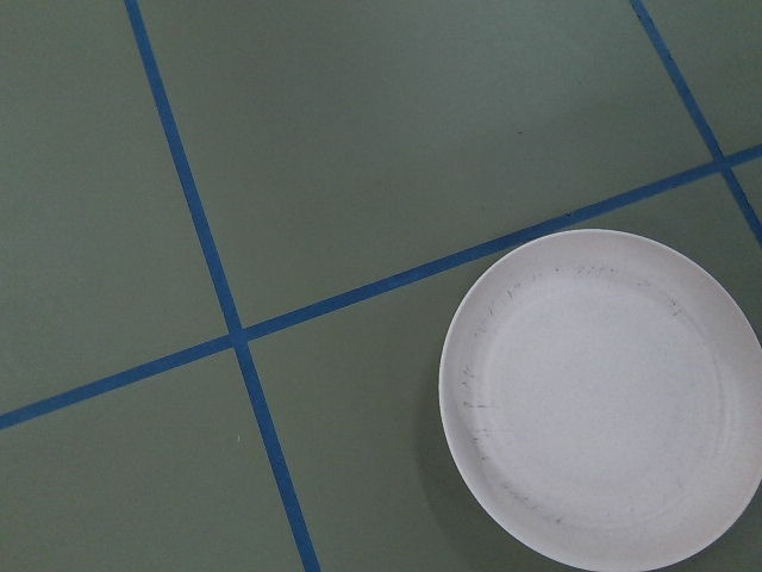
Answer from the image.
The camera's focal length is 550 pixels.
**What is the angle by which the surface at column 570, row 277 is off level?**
18 degrees

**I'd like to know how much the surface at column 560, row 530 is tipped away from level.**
21 degrees

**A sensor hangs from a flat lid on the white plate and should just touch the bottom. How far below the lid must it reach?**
1.9 cm

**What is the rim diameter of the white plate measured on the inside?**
21.6 cm

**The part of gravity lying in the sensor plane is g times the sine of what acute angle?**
13 degrees

